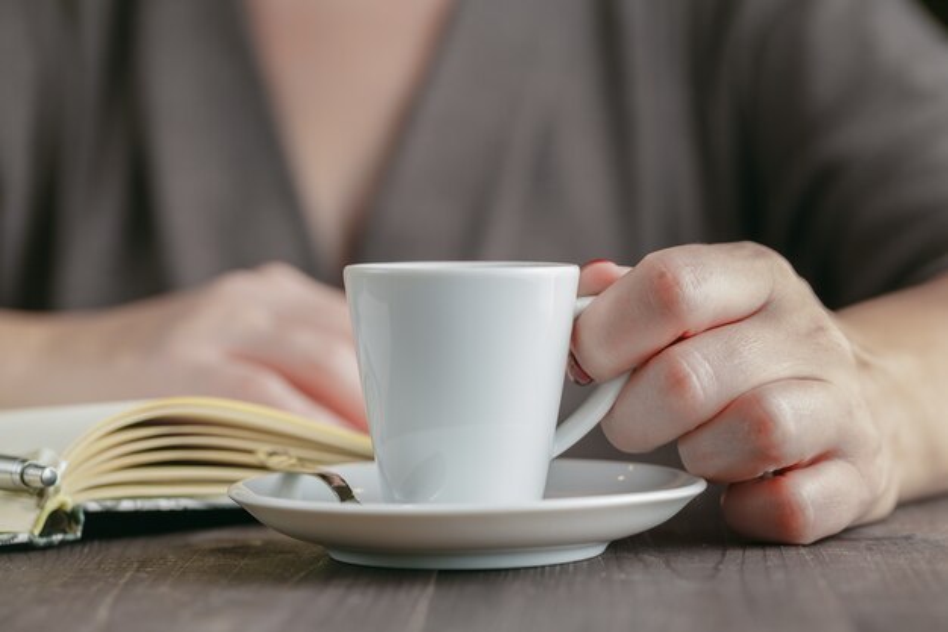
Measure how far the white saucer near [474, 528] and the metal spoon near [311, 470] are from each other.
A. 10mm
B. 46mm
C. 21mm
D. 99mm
D
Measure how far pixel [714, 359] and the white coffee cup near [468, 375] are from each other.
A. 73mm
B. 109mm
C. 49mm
A
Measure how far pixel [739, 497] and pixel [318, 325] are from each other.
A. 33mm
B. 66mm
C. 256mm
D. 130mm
C
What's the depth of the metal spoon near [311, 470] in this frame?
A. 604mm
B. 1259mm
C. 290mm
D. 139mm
A
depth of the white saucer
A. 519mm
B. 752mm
A
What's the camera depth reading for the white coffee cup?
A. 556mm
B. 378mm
A
